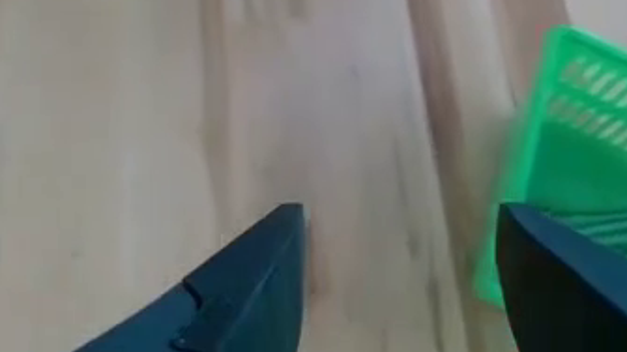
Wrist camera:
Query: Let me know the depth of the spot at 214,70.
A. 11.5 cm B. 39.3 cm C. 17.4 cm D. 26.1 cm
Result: D
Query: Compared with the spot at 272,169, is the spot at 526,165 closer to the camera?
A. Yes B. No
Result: A
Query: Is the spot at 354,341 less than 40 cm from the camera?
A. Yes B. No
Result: A
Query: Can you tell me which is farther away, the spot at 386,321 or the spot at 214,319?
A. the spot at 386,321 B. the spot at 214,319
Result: A
